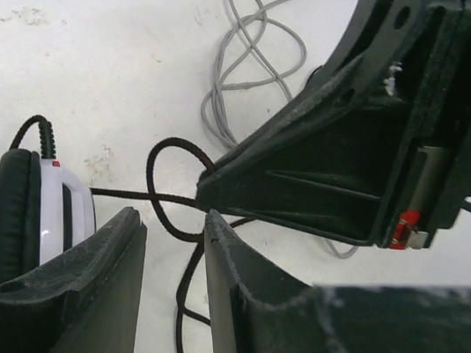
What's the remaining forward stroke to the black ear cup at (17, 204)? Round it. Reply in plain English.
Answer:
Only counting the approach direction, the black ear cup at (17, 204) is forward of the fingertip plane by 2 cm.
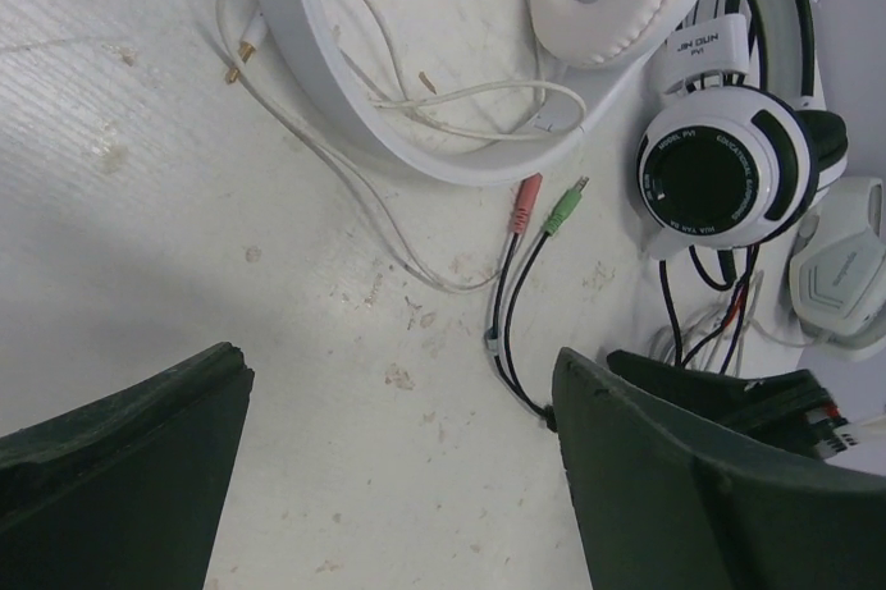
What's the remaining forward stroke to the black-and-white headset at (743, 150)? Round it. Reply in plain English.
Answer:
Only counting the approach direction, the black-and-white headset at (743, 150) is forward of the fingertip plane by 17 cm.
